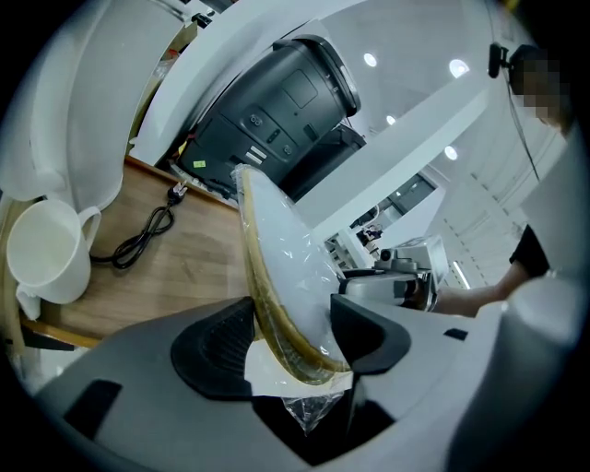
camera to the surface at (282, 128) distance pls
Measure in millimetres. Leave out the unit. 572
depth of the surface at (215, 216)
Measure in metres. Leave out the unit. 0.270
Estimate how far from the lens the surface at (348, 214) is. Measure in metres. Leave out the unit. 0.716
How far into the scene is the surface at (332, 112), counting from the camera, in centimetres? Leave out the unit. 58.2
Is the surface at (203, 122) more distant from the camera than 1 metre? No
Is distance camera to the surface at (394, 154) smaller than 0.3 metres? No
